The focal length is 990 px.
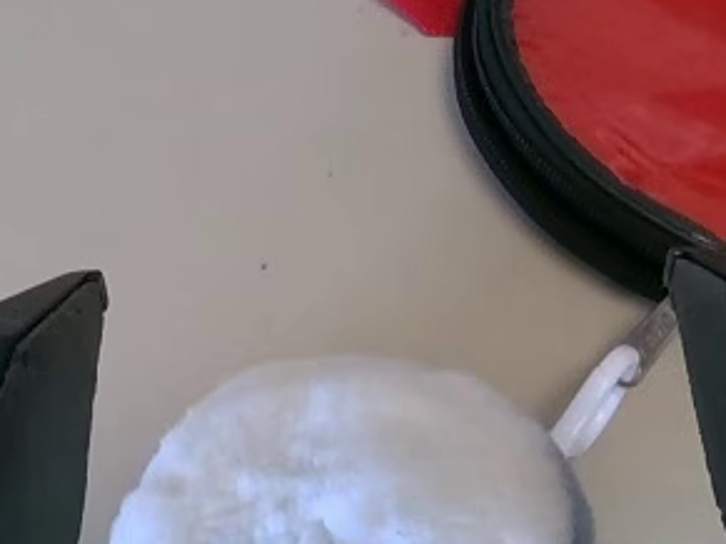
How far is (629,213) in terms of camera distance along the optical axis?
24.4cm

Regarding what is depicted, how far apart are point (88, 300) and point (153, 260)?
146 millimetres

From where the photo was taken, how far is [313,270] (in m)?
0.26

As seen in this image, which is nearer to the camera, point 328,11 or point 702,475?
point 702,475

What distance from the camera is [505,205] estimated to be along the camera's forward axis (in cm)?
27.1

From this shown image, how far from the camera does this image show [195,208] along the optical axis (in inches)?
10.78

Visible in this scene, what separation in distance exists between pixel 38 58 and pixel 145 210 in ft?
0.25

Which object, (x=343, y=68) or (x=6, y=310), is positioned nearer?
(x=6, y=310)

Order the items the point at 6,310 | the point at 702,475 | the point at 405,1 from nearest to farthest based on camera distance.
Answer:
the point at 6,310
the point at 702,475
the point at 405,1

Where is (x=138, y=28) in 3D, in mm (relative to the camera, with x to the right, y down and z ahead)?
(-73, -79, 317)

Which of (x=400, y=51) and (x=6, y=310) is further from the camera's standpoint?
(x=400, y=51)

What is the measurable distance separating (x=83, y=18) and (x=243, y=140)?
8.0 centimetres

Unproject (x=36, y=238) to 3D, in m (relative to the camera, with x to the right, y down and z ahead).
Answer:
(-0.091, -0.009, 0.270)

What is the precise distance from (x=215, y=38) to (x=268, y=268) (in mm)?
92

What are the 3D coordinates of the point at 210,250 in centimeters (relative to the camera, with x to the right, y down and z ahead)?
(-4.1, -0.6, 26.6)

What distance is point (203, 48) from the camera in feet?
1.02

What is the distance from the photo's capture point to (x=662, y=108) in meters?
0.27

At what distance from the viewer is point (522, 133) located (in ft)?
0.85

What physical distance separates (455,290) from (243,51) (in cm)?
11.0

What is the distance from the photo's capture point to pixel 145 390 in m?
0.24

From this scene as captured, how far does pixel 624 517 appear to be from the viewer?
220 millimetres

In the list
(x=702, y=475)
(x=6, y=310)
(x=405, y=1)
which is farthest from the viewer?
(x=405, y=1)

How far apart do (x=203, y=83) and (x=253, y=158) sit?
3.6 cm
